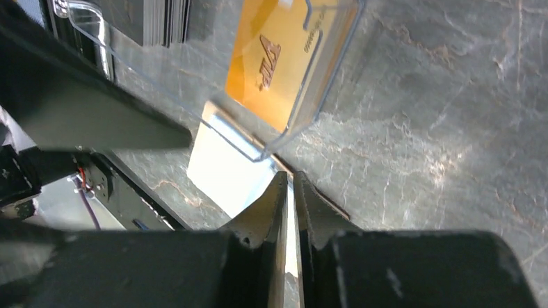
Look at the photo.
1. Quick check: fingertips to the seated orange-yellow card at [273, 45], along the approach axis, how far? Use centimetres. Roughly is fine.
7 centimetres
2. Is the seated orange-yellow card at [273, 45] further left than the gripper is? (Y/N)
Y
